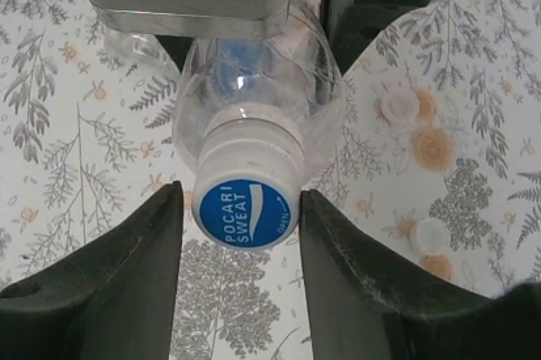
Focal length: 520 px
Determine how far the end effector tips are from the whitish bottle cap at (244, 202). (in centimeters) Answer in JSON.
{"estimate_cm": 1.4}
